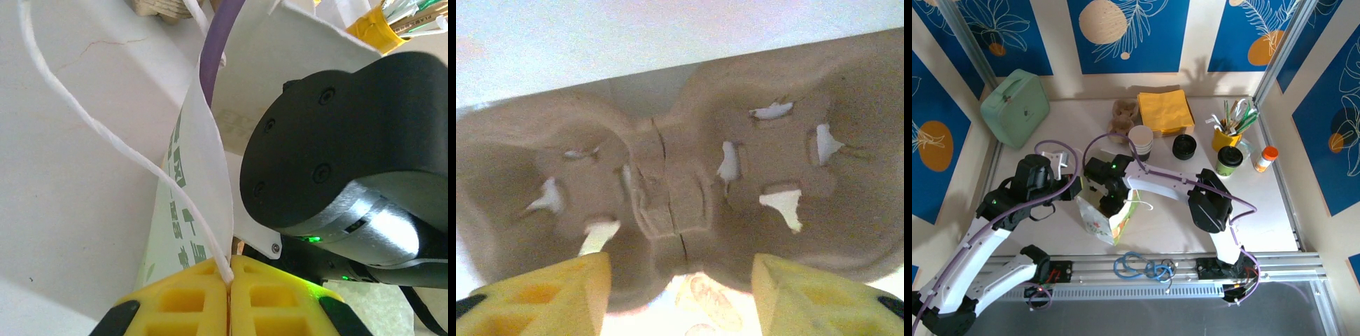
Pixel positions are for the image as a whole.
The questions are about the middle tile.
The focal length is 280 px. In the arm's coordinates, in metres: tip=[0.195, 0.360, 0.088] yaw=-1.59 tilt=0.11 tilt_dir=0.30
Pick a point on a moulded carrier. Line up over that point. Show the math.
Moulded carrier: pixel (687, 182)
Going straight down, the gripper lands at: (684, 224)
Gap right in the picture ≈ 0.002 m
Gap up in the picture ≈ 0.019 m
Picture right, in the arm's axes = (cos(yaw), sin(yaw)) = (cos(-1.59), sin(-1.59)) = (-0.019, -1.000)
Picture up, in the arm's axes = (-sin(yaw), cos(yaw)) = (1.000, -0.019)
Move = gap right × picture right + gap up × picture up = 0.002 × (-0.019, -1.000) + 0.019 × (1.000, -0.019) = (0.019, -0.002) m
Target = tip + move = (0.195, 0.360) + (0.019, -0.002) = (0.214, 0.358) m
Length of the move = √(0.019² + (-0.002)²) = 0.019 m
Lined up to begin with (within 0.02 m)? 0.019 < 0.02, so yes
